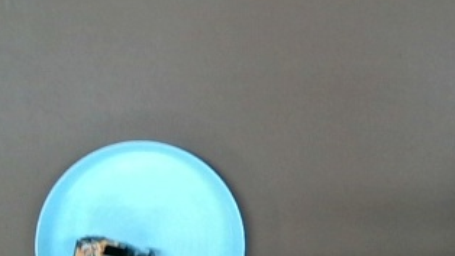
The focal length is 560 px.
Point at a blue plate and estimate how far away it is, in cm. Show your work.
Pixel: (141, 194)
Edge pixels: (36, 245), (244, 245)
Span in pixels = 244 − 36 = 208 px
Actual span ≈ 18.7 cm
Distance = focal length × actual span / span in pixels = 560 × 18.7 / 208 = 50.3 cm
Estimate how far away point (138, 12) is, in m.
0.52
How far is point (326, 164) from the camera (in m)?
0.52
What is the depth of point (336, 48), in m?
0.53
